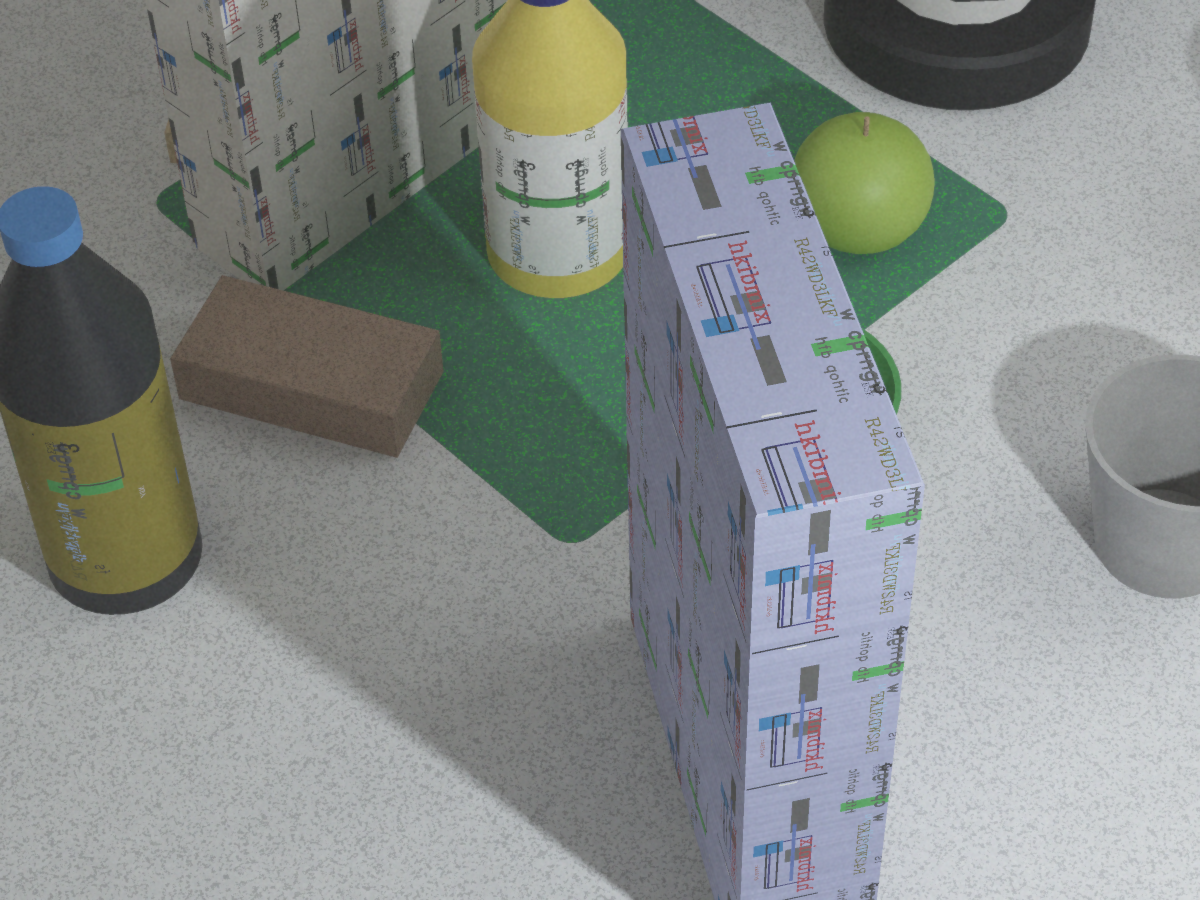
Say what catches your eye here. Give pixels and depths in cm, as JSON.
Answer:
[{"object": "box", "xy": [761, 511], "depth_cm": 80.0}]

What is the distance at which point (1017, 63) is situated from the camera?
1302mm

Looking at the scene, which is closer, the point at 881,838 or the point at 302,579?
the point at 881,838

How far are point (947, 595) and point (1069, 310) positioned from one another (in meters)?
0.180

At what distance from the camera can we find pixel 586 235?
122.1cm

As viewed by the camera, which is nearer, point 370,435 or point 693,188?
point 693,188

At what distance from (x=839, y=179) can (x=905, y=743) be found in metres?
0.281

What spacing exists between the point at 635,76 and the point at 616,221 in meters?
0.144

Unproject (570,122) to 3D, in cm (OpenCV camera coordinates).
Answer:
(-1.3, -14.4, 116.5)

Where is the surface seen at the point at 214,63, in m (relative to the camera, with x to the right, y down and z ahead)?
(-0.167, -0.168, 1.147)

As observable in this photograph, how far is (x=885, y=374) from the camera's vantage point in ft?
3.876

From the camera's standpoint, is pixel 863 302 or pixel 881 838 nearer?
pixel 881 838

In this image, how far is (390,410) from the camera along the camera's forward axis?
1167mm

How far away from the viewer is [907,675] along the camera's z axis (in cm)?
110.6

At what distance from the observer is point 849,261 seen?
126.0 centimetres

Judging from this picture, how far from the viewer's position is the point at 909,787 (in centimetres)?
107.0

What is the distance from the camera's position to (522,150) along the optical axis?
1179 millimetres

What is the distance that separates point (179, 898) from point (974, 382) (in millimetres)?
430
